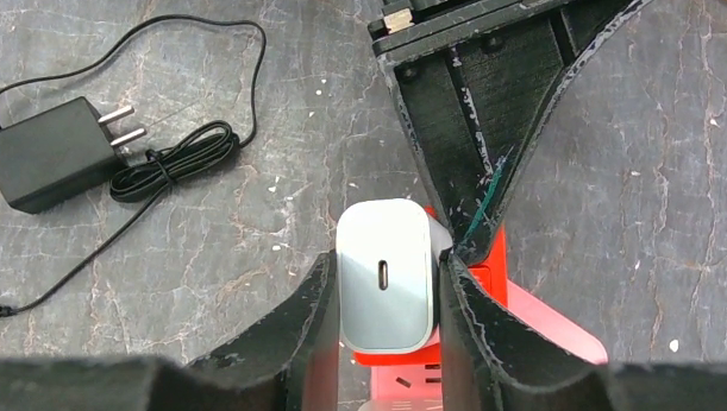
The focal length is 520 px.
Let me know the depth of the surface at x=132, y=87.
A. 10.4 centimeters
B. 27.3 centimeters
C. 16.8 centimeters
B. 27.3 centimeters
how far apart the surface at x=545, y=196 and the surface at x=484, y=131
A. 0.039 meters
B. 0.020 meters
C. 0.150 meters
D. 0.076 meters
C. 0.150 meters
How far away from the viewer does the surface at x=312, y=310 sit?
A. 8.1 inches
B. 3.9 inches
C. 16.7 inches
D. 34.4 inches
B. 3.9 inches
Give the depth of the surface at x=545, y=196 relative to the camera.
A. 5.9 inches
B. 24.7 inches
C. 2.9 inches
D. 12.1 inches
D. 12.1 inches
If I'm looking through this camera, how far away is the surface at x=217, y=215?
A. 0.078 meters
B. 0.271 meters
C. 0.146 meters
B. 0.271 meters
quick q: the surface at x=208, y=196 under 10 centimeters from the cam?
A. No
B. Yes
A. No
